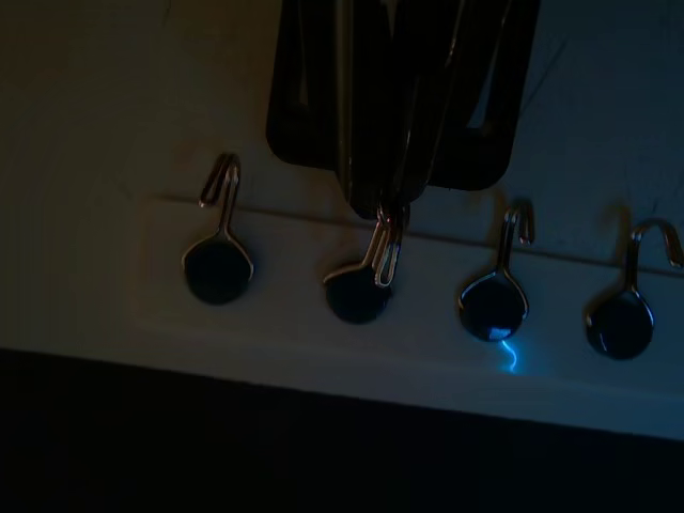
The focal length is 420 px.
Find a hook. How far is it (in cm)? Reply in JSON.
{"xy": [521, 211], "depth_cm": 12.9}
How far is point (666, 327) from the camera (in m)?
0.135
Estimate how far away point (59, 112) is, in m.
0.120
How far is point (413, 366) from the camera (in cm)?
13.7
